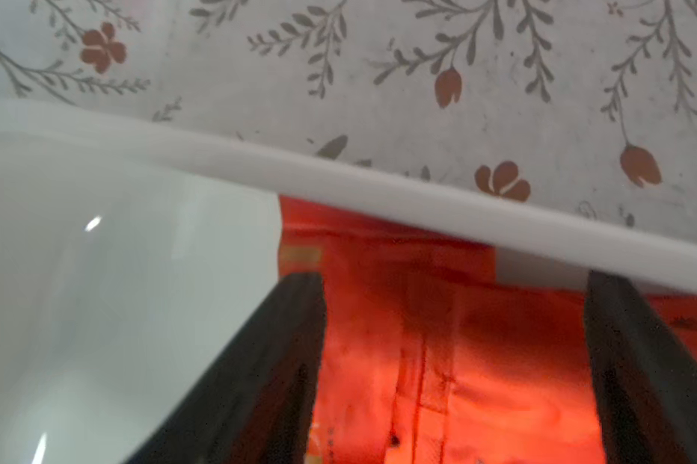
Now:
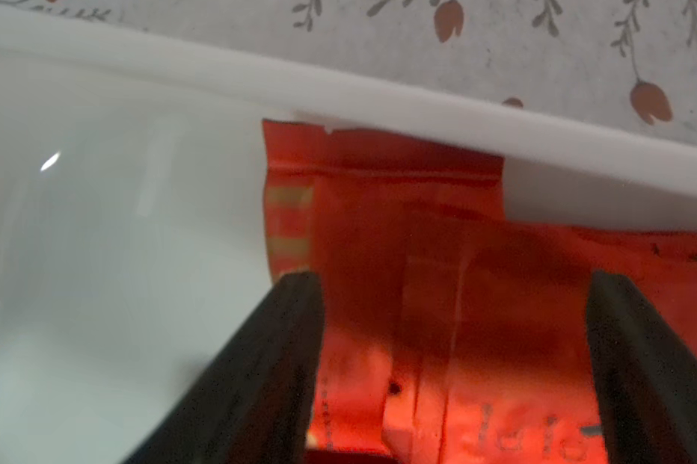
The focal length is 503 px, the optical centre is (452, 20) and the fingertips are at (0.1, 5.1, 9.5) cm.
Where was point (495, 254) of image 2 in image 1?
[485, 313]
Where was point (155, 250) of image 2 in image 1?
[182, 303]
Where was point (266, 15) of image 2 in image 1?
[284, 84]
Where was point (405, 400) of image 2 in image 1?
[404, 451]
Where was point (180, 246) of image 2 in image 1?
[204, 299]
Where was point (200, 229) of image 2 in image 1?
[222, 283]
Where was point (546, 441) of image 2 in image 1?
out of view
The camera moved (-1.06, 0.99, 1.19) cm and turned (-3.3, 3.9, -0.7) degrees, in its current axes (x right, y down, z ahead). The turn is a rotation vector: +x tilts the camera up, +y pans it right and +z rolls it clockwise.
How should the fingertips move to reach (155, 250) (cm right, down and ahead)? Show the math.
Same point in image 1: (182, 303)
Lens distortion: small, but non-square pixels can throw off triangulation
Depth by eye ≈ 12.8 cm
Right of the camera ≈ -7.6 cm
Down from the camera ≈ 5.5 cm
Offset = (right, down, depth) - fingertips = (-7.6, 5.5, 12.8) - (0.1, 5.1, 9.5) = (-7.7, 0.4, 3.3) cm
Between the fingers? no
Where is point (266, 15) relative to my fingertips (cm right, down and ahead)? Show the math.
Same point in image 1: (284, 84)
Lens distortion: small, but non-square pixels can throw off triangulation
Depth by eye ≈ 13.6 cm
Right of the camera = (x - centre x) × depth / focal length = (266 - 452) × 13.6 / 503 = -5.0 cm
Down from the camera = (y - centre y) × depth / focal length = (15 - 20) × 13.6 / 503 = -0.1 cm
Offset = (right, down, depth) - fingertips = (-5.0, -0.1, 13.6) - (0.1, 5.1, 9.5) = (-5.1, -5.2, 4.1) cm
Between the fingers? no
